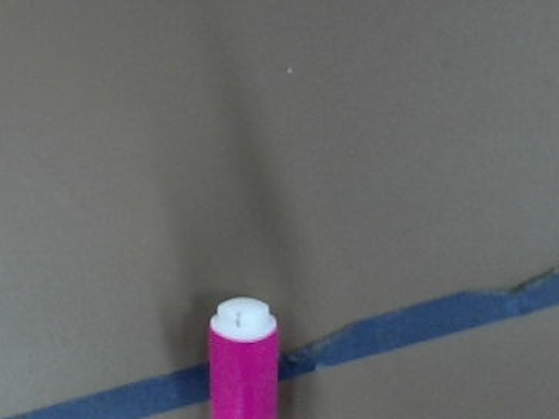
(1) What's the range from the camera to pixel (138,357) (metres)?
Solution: 0.171 m
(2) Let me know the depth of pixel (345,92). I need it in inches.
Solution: 6.3 in
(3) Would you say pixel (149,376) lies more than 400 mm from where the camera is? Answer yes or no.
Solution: no
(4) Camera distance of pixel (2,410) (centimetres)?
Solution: 17.2 cm
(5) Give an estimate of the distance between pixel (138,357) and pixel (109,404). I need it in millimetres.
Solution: 15 mm
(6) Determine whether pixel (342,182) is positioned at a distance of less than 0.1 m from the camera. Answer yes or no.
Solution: no
